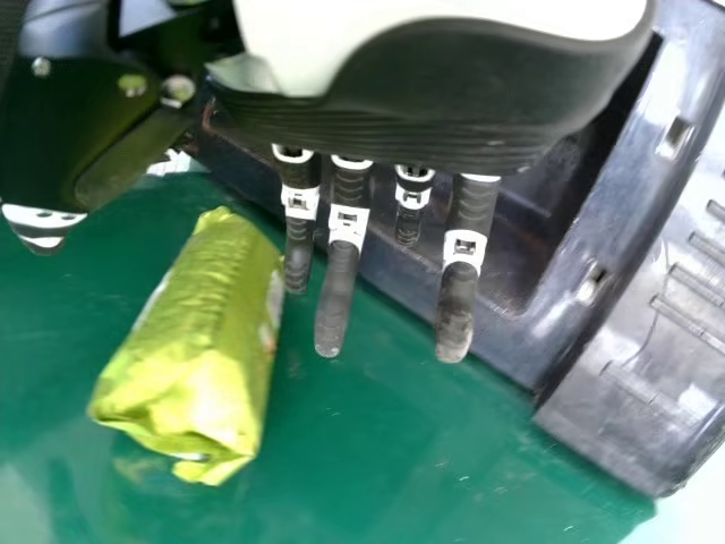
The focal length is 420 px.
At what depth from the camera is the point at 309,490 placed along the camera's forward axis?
14.4 centimetres

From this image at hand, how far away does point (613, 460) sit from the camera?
0.19m

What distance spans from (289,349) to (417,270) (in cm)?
10.0

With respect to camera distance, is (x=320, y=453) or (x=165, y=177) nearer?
(x=320, y=453)

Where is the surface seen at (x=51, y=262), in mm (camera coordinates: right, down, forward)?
(-177, 9, 180)

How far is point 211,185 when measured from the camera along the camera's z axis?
331mm

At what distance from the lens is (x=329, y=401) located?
0.19 meters

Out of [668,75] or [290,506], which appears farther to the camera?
[668,75]

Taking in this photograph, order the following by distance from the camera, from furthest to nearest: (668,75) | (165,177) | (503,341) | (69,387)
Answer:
(165,177) > (503,341) > (668,75) > (69,387)

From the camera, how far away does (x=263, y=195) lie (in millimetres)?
321

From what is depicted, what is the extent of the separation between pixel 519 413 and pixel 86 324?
0.24 metres

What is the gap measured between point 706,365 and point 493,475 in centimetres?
11.9

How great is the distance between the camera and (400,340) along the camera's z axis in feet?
0.82

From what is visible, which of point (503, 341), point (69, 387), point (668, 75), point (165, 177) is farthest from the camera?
point (165, 177)

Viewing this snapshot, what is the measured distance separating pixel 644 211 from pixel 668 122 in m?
0.05

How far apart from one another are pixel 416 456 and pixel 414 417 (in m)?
0.02

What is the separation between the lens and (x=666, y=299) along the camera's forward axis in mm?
167

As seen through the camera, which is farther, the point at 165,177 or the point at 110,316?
the point at 165,177

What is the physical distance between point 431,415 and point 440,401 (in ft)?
0.04

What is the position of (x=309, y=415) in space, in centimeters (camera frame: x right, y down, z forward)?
(-3.1, 7.8, 17.8)

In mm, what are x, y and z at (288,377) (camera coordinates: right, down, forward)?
(-44, 65, 193)

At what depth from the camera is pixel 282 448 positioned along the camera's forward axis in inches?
6.19

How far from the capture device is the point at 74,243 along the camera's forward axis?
201mm
